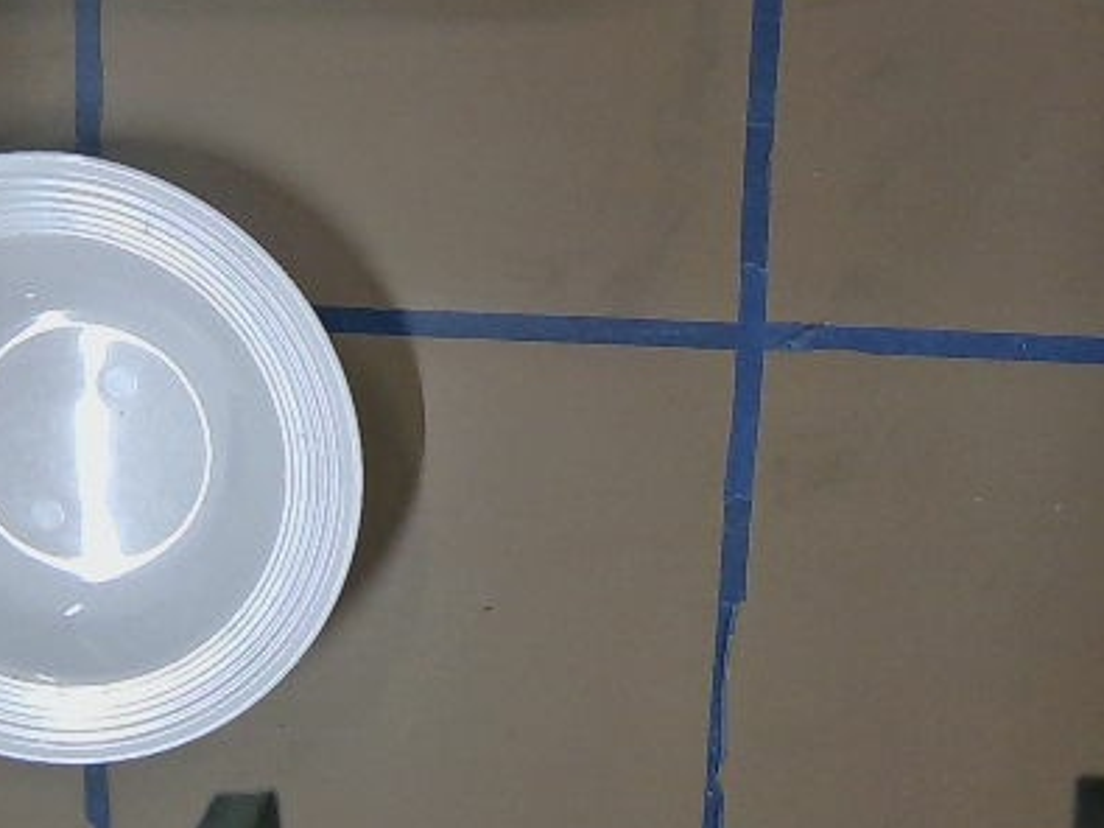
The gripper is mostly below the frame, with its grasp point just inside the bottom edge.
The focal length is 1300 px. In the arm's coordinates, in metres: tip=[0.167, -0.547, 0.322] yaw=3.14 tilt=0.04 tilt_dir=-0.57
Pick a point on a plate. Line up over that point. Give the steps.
Plate: at (54, 448)
Spot straight below the gripper: (638, 420)
Offset right in the picture ≈ -0.220 m
Offset up in the picture ≈ -0.005 m
Picture right, in the arm's axes = (cos(yaw), sin(yaw)) = (cos(3.14), sin(3.14)) = (-1.000, 0.002)
Picture up, in the arm's axes = (-sin(yaw), cos(yaw)) = (-0.002, -1.000)
Move = offset right × picture right + offset up × picture up = -0.220 × (-1.000, 0.002) + (-0.005) × (-0.002, -1.000) = (0.220, 0.005) m
Target = tip + move = (0.167, -0.547) + (0.220, 0.005) = (0.387, -0.542) m
Distance to move = √(0.220² + 0.005²) = 0.220 m
Already lined up (within 0.02 m)? 0.220 ≥ 0.02, so no
